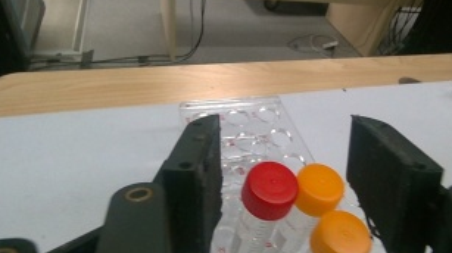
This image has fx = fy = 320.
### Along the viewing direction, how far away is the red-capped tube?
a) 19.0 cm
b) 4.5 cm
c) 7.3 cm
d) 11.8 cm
d) 11.8 cm

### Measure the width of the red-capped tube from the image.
1.9 cm

